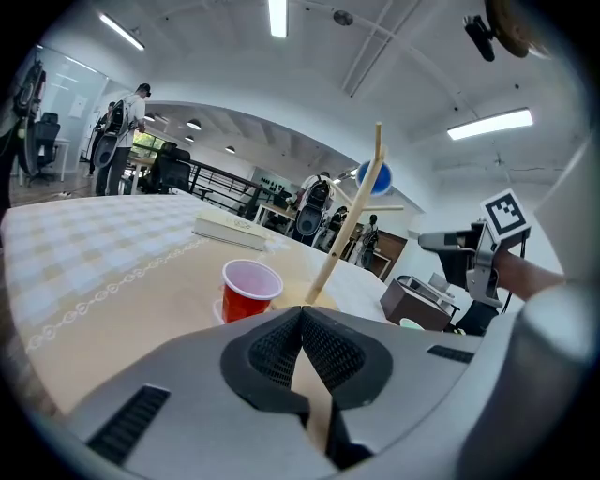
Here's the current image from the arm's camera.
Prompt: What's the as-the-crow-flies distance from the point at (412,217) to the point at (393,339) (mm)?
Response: Close to 4844 mm.

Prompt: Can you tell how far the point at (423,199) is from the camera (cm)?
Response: It's about 299.1 cm away.

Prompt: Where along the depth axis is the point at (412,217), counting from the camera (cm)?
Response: I'd estimate 353.1 cm.

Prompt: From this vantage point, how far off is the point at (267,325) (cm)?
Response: 7.6 cm, roughly.

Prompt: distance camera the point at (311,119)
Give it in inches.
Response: The depth is 95.2 in.

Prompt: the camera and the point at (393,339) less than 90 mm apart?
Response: Yep.

